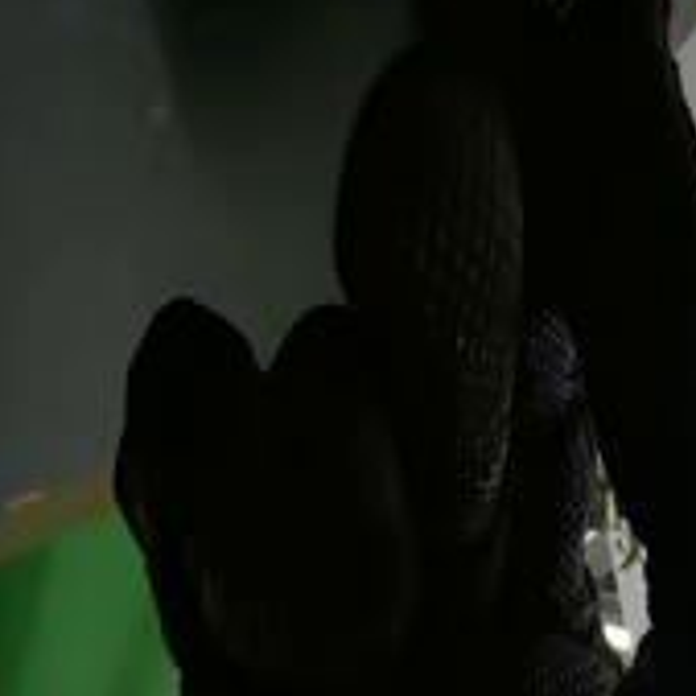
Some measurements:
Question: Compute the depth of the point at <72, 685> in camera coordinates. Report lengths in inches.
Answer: 46.4 in from the camera.

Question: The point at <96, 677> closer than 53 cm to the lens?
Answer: No.

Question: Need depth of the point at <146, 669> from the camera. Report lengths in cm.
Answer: 120.0 cm from the camera.

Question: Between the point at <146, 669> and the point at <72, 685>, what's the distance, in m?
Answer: It comes to 0.164 m.

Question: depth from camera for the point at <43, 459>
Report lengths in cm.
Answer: It's 27.5 cm away.

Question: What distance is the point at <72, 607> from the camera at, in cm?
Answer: 119.0 cm, roughly.

